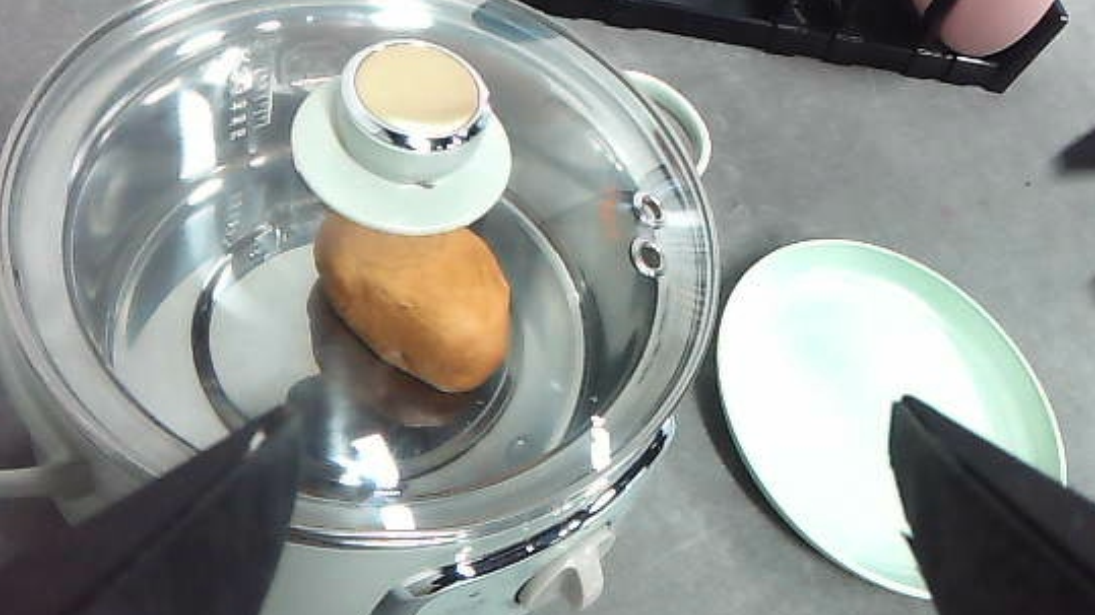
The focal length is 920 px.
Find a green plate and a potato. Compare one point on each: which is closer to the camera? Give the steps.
Green plate: at (838, 327), depth ≈ 54.6 cm
Potato: at (423, 297), depth ≈ 35.3 cm
Compare the depths: 35.3 < 54.6
Closer: potato
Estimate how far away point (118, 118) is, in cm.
33.2
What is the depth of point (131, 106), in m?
0.337
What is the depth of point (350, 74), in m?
0.286
